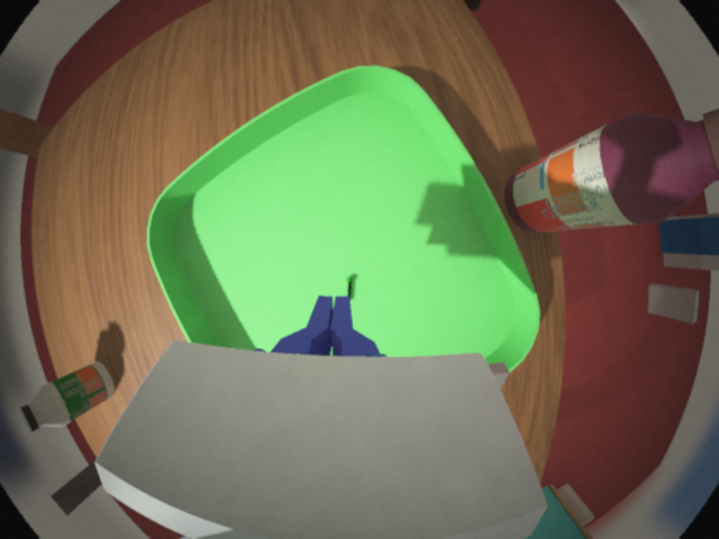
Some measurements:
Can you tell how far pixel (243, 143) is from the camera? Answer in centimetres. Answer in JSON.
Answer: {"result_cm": 17.0}
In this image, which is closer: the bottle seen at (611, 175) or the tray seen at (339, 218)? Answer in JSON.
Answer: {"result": "bottle"}
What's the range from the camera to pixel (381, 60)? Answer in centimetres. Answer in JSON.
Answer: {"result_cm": 18.1}
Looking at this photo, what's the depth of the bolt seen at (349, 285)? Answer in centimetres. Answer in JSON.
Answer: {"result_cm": 18.9}
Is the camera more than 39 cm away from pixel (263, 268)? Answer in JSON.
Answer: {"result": false}
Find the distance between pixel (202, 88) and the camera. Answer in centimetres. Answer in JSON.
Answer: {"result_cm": 18.6}
